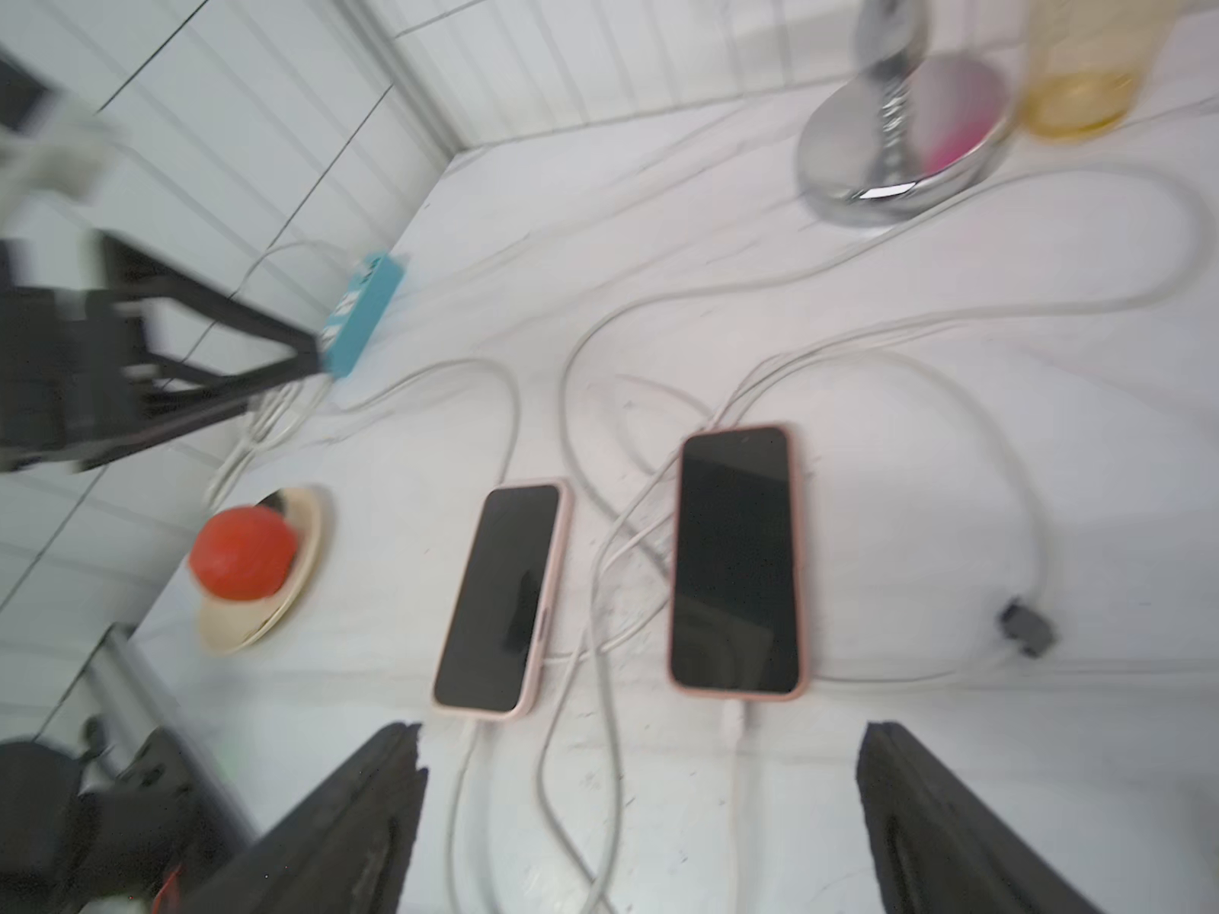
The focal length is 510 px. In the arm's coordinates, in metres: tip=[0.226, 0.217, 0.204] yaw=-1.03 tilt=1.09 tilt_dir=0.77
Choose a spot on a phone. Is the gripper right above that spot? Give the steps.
Phone: pixel (488, 674)
Going straight down, the gripper lands at: (814, 790)
Gap right in the picture ≈ -0.197 m
Gap up in the picture ≈ 0.061 m
Picture right, in the arm's axes = (cos(yaw), sin(yaw)) = (cos(-1.03), sin(-1.03)) = (0.515, -0.857)
Picture up, in the arm's axes = (-sin(yaw), cos(yaw)) = (0.857, 0.515)
Move = gap right × picture right + gap up × picture up = -0.197 × (0.515, -0.857) + 0.061 × (0.857, 0.515) = (-0.049, 0.200) m
New position = tip + move = (0.226, 0.217) + (-0.049, 0.200) = (0.177, 0.417) m
Distance to move = √((-0.049)² + 0.200²) = 0.206 m
Lined up (within 0.02 m)? 0.206 ≥ 0.02, so no
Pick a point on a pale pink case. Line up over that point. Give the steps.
Pale pink case: pixel (559, 484)
Going straight down, the gripper lands at: (814, 790)
Gap right in the picture ≈ -0.153 m
Gap up in the picture ≈ 0.183 m
Picture right, in the arm's axes = (cos(yaw), sin(yaw)) = (cos(-1.03), sin(-1.03)) = (0.515, -0.857)
Picture up, in the arm's axes = (-sin(yaw), cos(yaw)) = (0.857, 0.515)
Move = gap right × picture right + gap up × picture up = -0.153 × (0.515, -0.857) + 0.183 × (0.857, 0.515) = (0.078, 0.225) m
New position = tip + move = (0.226, 0.217) + (0.078, 0.225) = (0.304, 0.442) m
Distance to move = √(0.078² + 0.225²) = 0.238 m
Lined up before moving (within 0.02 m)? 0.238 ≥ 0.02, so no
